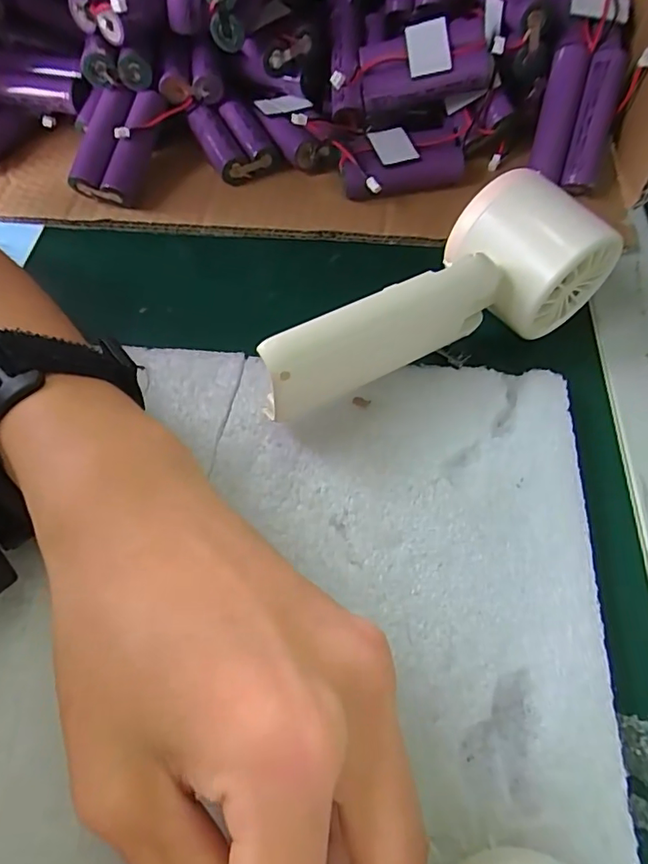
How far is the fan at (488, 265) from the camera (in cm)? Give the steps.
Opposite edges: (275, 421), (583, 205)
Actual size: about 16.0 cm
Size in the image = sqrt((583 - 275)^2 + (421 - 205)^2) = 376 px
Focal length: about 530 px
Depth = focal length * actual size / size in the image = 530 * 16.0 / 376 = 22.6 cm
